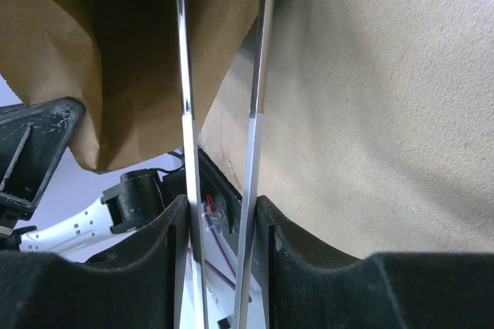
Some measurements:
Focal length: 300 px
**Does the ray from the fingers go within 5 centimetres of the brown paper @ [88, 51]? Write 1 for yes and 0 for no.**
0

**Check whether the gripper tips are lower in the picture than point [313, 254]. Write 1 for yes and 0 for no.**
0.

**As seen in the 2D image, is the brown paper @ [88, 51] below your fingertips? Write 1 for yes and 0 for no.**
0.

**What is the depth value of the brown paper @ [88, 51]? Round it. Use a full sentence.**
From the viewpoint of this photo, the brown paper @ [88, 51] is 18 centimetres away.

